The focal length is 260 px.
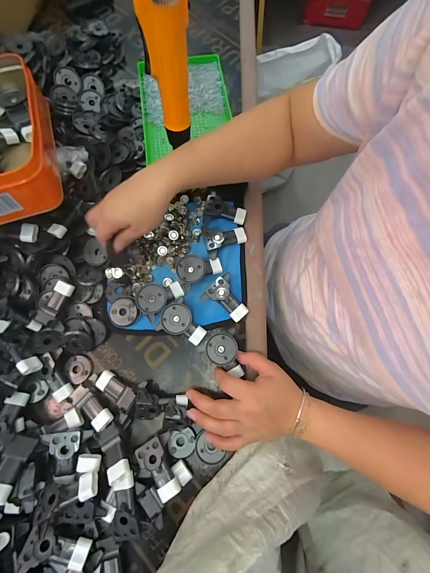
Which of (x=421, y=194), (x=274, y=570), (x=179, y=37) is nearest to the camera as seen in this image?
(x=421, y=194)

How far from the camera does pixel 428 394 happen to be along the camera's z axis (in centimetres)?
23.7

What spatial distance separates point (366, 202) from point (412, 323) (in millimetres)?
122

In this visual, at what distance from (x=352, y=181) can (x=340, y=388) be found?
0.316 metres

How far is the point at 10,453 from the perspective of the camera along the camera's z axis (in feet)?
0.996

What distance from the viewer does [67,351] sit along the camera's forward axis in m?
0.370

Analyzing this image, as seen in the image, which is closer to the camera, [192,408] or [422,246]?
[422,246]

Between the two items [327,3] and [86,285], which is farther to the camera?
[327,3]

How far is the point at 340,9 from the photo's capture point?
1681 millimetres

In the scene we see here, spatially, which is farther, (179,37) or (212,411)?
(212,411)

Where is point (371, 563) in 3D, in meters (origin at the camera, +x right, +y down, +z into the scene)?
(0.266, 0.471, 0.448)

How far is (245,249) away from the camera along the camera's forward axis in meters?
0.414

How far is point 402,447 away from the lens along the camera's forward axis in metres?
0.293

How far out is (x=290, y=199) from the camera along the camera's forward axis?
876 mm

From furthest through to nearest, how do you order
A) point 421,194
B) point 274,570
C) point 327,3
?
point 327,3
point 274,570
point 421,194

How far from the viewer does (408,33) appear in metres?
0.207

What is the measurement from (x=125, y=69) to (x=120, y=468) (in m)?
0.703

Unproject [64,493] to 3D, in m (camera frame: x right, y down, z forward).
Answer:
(-0.168, 0.230, 0.293)

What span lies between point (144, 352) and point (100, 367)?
0.217 ft

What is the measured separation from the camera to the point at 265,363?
0.348 m

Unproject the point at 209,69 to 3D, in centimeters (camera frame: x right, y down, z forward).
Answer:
(-1.1, -40.0, 48.7)

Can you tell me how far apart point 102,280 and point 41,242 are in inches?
3.75

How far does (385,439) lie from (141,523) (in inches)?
11.71
